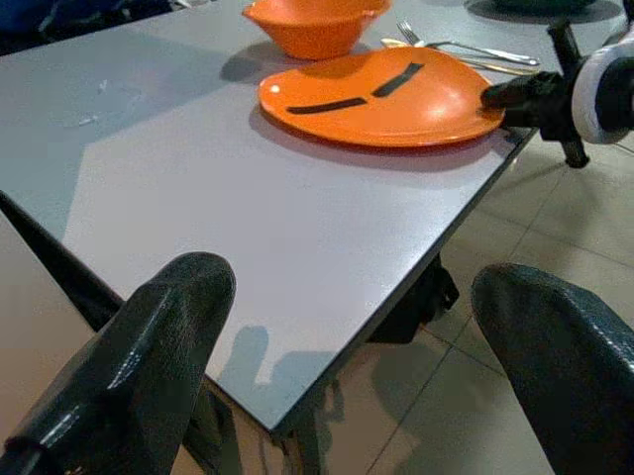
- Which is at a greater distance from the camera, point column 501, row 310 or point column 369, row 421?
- Point column 369, row 421.
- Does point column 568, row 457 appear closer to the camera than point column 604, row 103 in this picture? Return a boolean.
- True
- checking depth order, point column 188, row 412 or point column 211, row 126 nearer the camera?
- Point column 188, row 412.
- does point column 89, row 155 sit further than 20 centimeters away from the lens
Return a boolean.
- True
